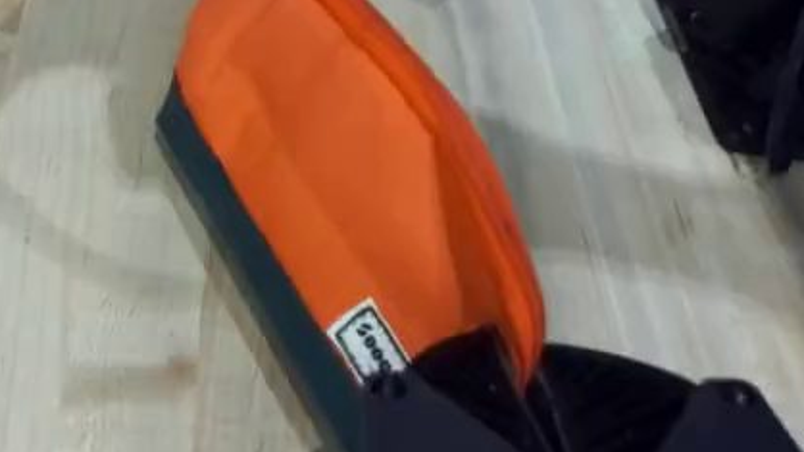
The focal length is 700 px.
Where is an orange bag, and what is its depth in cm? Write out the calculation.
Position in the image: (333, 127)
Opposite edges: (276, 257), (460, 112)
Size in pixels = sqrt((460 - 276)**2 + (257 - 112)**2) = 234 px
True size ~ 7.4 cm
Distance = focal length * true size / size in pixels = 700 * 7.4 / 234 = 22.1 cm
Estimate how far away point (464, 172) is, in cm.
19.8
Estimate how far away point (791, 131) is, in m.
0.407
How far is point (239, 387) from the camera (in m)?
0.265
